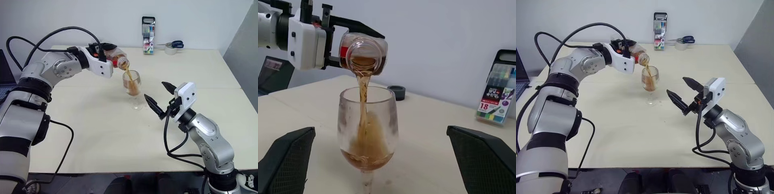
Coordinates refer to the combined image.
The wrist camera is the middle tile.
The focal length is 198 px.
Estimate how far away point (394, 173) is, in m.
0.338
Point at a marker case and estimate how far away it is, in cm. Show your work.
Position in the image: (498, 88)
Opposite edges: (492, 121), (515, 50)
Apparent span = sqrt((515 - 492)**2 + (121 - 50)**2) = 75 px
Real span ~ 19.4 cm
Distance = focal length * real span / apparent span = 198 * 19.4 / 75 = 51.2 cm
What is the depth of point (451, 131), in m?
0.101
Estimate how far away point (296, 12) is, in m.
0.229
